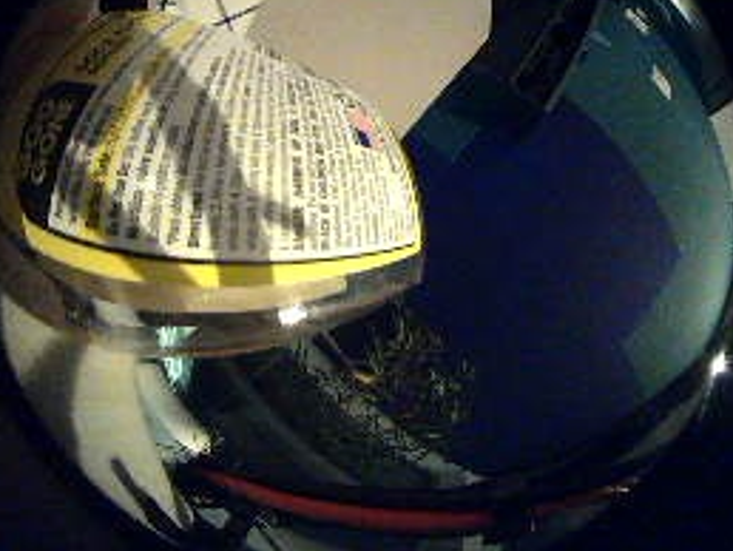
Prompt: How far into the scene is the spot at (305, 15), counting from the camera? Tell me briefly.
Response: Maybe 108 mm.

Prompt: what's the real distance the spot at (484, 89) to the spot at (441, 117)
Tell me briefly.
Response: Straight line: 372 mm.

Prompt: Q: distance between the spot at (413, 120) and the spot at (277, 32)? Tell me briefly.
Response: Straight line: 414 mm.

